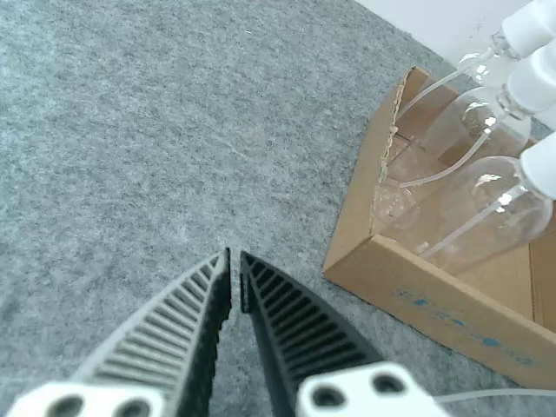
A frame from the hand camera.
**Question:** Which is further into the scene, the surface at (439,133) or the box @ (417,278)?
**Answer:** The surface at (439,133) is deeper.

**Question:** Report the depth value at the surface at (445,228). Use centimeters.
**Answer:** About 18.6 cm from the camera.

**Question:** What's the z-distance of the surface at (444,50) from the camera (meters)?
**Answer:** Looks like 0.394 m.

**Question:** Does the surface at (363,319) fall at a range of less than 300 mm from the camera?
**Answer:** yes

